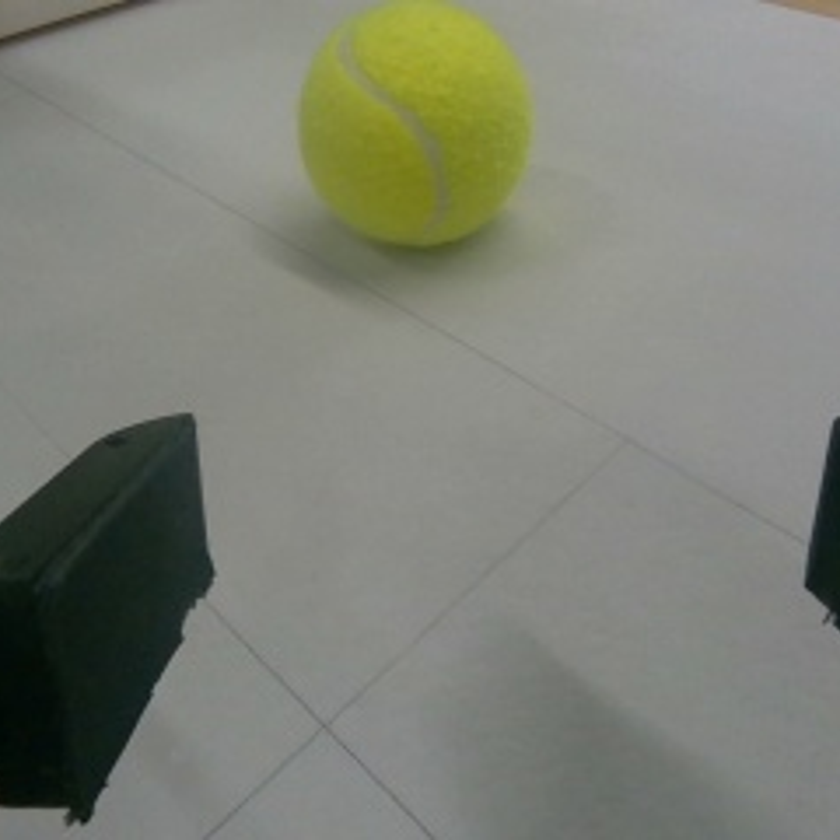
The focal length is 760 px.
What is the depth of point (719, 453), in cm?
17.5
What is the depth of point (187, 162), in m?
0.28
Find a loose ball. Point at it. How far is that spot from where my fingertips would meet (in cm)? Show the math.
Where the fingertips would meet: pixel (496, 463), depth ~ 11.2 cm
Loose ball: pixel (418, 117), depth ~ 19.0 cm
Forward = object depth - fingertip depth = 19.0 - 11.2 = 7.8 cm
Right of the fingertips ~ -1.3 cm
Down from the fingertips ~ -8.2 cm
Distance = sqrt(forward**2 + right**2 + down**2) = sqrt(7.8**2 + (-1.3)**2 + (-8.2)**2) = 11.4 cm
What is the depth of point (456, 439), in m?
0.18
